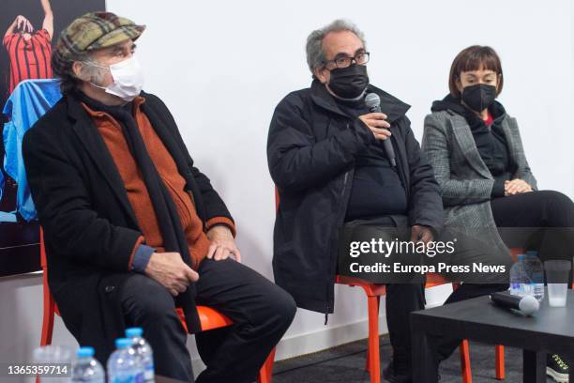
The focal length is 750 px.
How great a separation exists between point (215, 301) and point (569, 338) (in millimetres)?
1021

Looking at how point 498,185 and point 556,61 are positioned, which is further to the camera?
point 556,61

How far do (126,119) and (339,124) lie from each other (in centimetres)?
91

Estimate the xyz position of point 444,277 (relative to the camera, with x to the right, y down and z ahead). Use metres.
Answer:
(0.61, 0.33, 2.88)

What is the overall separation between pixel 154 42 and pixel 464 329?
1.61 m

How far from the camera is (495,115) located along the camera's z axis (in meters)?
3.45

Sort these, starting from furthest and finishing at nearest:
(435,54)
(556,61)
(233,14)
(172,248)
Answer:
(556,61)
(435,54)
(233,14)
(172,248)

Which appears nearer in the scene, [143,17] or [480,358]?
[143,17]

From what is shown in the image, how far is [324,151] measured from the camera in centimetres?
263

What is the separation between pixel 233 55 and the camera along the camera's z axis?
3.14 metres

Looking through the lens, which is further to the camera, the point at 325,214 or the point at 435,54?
the point at 435,54

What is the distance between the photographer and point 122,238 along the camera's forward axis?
2037 mm

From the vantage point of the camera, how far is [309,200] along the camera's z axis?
2715mm

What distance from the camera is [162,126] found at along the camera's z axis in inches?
94.1

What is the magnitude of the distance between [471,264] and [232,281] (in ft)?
3.69

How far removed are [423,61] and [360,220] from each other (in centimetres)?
164

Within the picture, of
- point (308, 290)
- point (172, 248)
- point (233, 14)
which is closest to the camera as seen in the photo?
point (172, 248)

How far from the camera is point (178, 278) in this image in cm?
208

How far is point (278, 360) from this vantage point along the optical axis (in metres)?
3.29

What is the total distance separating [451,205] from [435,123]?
1.21ft

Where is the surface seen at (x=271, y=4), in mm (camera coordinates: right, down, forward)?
(-69, -830, 3312)

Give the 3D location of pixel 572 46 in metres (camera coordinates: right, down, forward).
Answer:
(1.99, -1.01, 5.20)

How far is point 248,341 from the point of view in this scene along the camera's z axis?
2.23 metres
